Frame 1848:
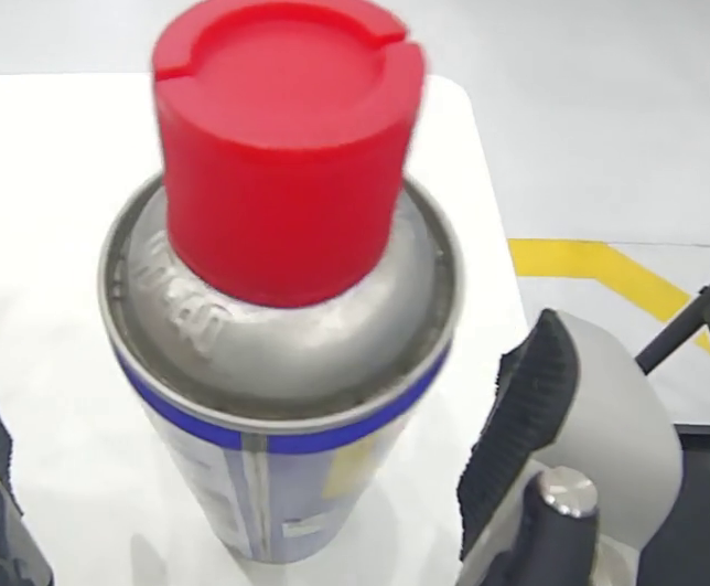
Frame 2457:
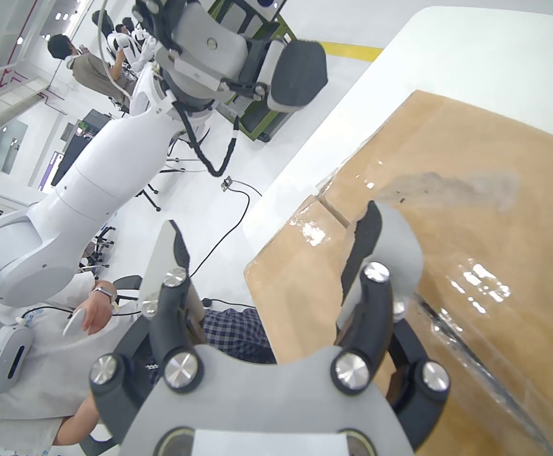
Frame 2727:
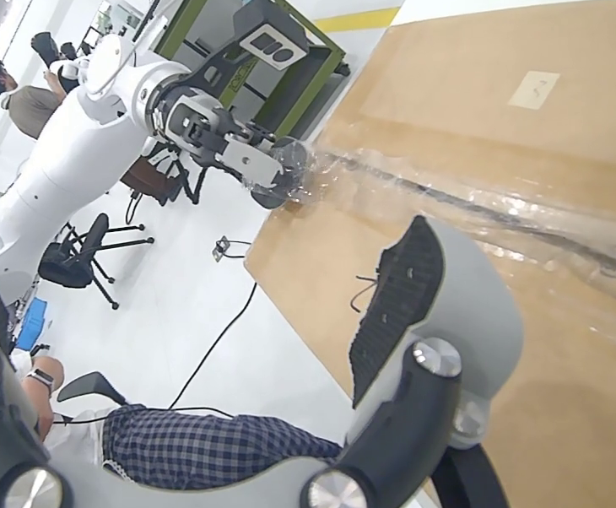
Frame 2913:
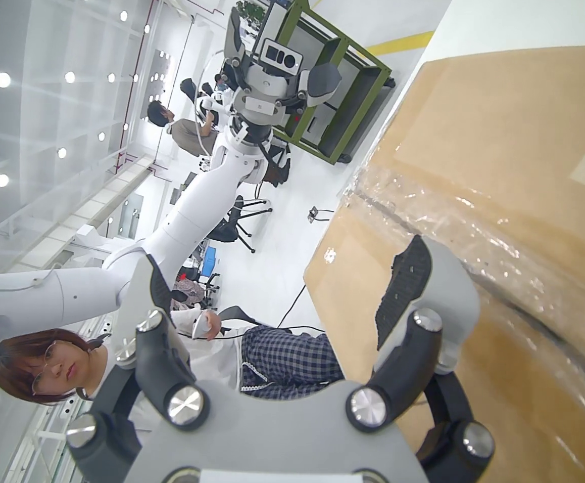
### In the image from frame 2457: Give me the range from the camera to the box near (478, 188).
5.1 in

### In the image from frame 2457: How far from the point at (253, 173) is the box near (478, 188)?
62.5 in

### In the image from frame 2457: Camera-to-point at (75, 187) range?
10.5 in

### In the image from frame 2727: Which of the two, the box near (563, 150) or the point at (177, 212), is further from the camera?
the point at (177, 212)

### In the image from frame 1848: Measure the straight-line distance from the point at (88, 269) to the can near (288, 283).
9.4 in

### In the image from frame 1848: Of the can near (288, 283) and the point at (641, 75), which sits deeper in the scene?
the point at (641, 75)

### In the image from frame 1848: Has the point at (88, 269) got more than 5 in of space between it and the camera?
yes

